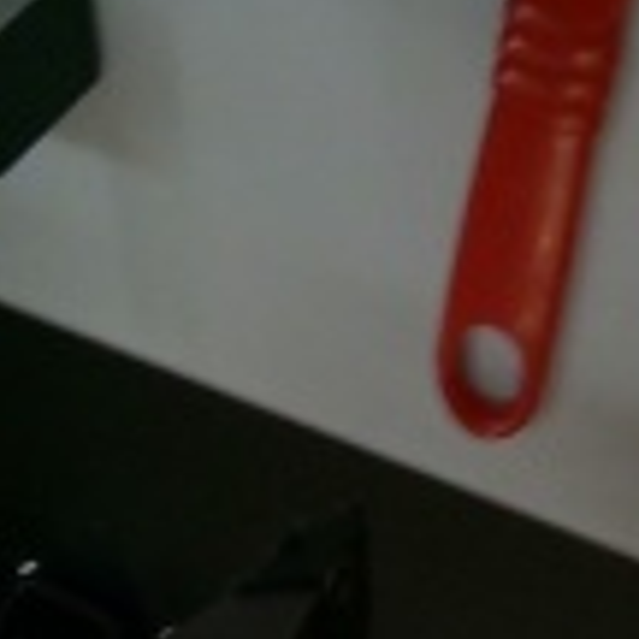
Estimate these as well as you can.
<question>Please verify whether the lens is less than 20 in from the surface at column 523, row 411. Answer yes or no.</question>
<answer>yes</answer>
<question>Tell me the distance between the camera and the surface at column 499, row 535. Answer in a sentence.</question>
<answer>I'd estimate 9 in.</answer>
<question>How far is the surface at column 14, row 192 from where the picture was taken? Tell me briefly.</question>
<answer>Around 10 in.</answer>
